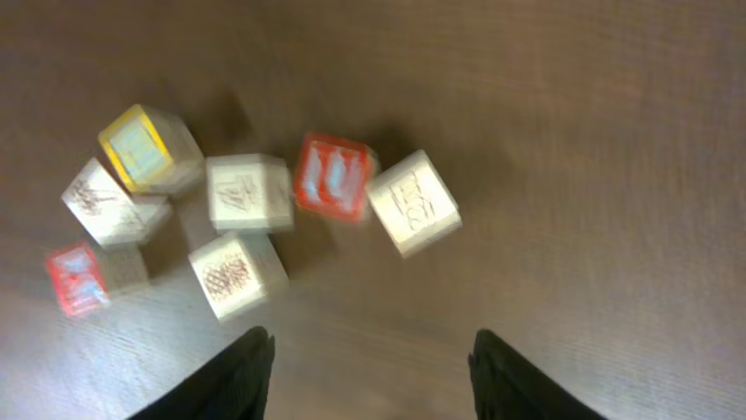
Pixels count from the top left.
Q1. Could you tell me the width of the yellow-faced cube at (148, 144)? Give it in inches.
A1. ~1.6 in

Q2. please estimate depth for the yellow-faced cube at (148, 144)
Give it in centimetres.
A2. ~18.8 cm

